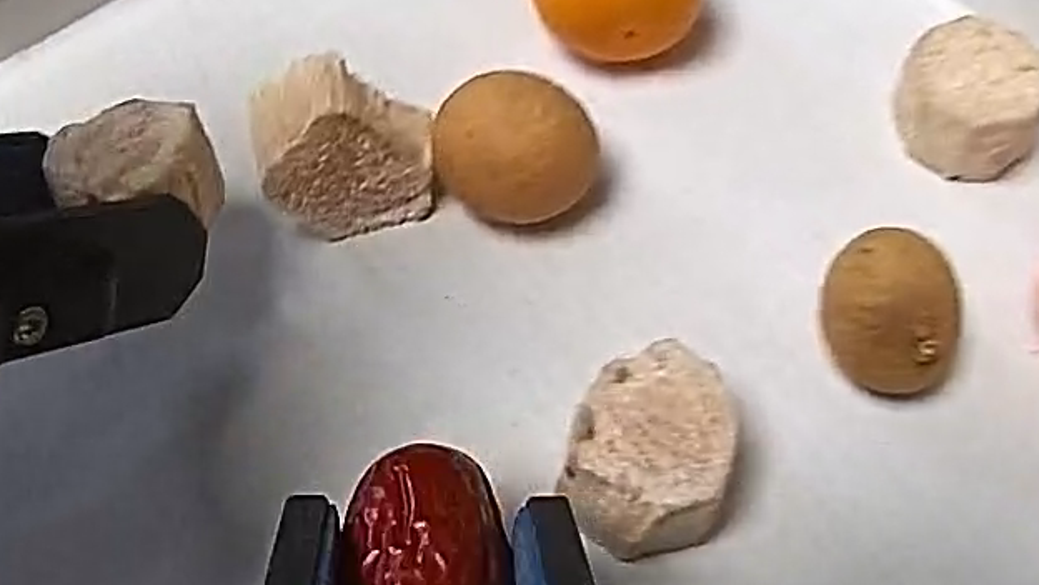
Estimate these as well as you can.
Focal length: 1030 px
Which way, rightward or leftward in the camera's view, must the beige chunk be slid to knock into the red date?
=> leftward
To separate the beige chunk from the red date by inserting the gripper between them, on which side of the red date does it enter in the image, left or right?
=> right
